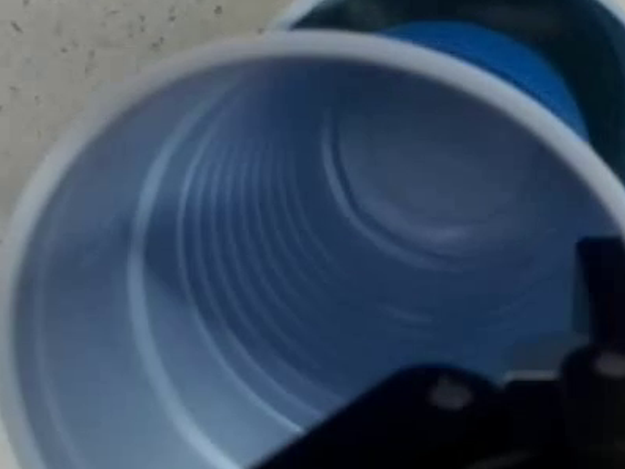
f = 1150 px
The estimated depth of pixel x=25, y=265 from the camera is 17 cm.
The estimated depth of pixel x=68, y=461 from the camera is 18 cm.
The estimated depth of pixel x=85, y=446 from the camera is 18 cm.
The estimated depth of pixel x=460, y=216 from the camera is 25 cm.
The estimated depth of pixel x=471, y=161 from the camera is 25 cm.
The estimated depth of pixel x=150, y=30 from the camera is 35 cm.
